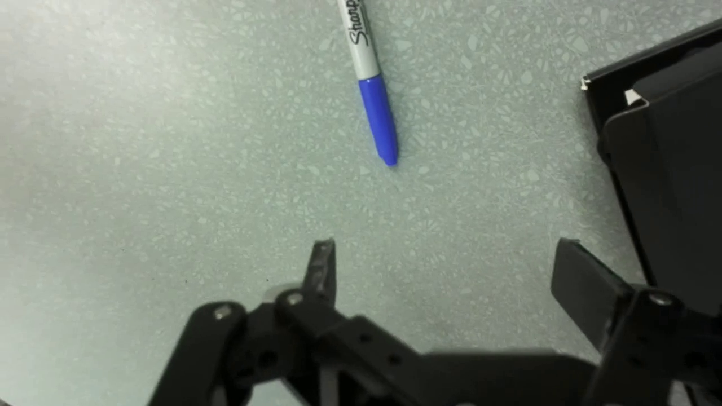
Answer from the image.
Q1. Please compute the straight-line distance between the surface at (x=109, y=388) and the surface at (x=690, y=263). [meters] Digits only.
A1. 0.568

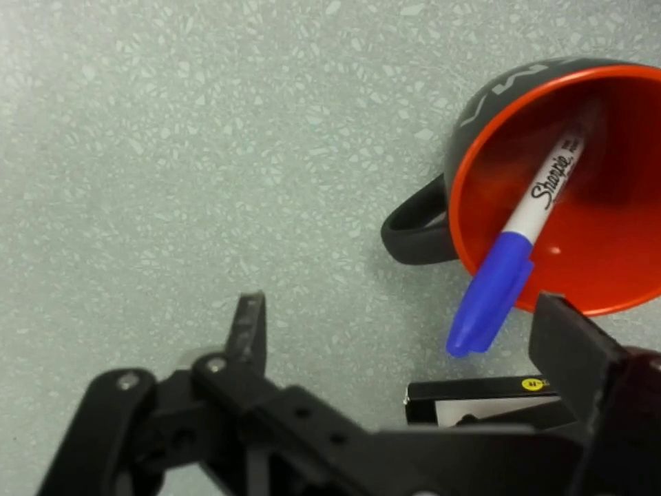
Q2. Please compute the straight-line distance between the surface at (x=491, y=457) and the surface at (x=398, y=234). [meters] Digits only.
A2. 0.130

